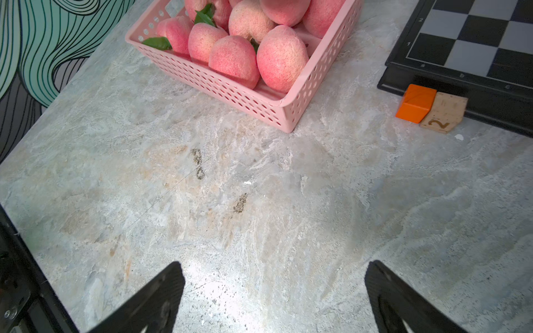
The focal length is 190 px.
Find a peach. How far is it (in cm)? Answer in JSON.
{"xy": [232, 57], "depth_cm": 25.6}
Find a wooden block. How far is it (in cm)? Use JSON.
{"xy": [443, 118], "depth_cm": 21.2}
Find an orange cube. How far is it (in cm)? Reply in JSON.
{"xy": [419, 96], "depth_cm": 22.3}
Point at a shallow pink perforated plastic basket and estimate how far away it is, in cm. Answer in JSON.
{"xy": [274, 108], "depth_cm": 22.2}
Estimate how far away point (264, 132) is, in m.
0.289
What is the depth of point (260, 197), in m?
0.260
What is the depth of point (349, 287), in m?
0.207
